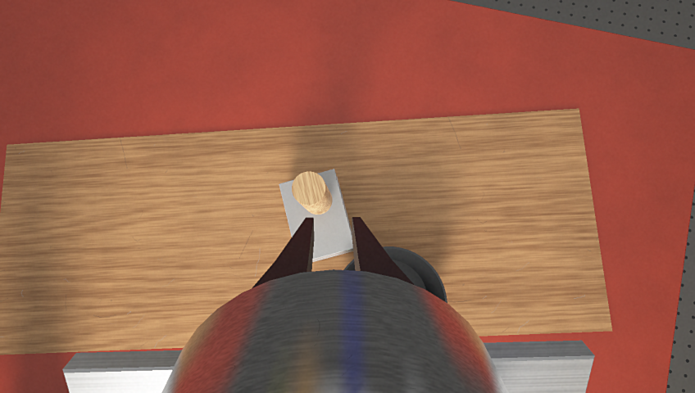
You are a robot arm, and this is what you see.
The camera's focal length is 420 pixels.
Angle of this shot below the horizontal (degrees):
80
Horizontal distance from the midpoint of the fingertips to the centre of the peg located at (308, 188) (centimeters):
6
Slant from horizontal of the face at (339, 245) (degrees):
0
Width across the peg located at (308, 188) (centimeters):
3
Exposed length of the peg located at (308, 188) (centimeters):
6
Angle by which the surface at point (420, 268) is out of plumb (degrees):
13
